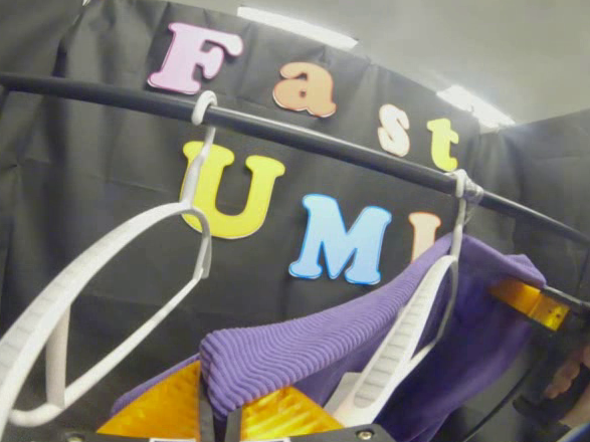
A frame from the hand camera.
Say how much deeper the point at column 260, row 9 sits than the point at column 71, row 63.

The point at column 260, row 9 is farther by 188.0 cm.

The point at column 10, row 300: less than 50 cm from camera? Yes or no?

No.

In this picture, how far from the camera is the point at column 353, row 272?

Estimated at 117.4 cm.

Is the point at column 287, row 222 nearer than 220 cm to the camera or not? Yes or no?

Yes.

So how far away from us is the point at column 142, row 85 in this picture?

90.2 cm.

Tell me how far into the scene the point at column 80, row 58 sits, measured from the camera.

About 78.0 cm from the camera.

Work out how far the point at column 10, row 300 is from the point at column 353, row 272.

119.6 cm or so.

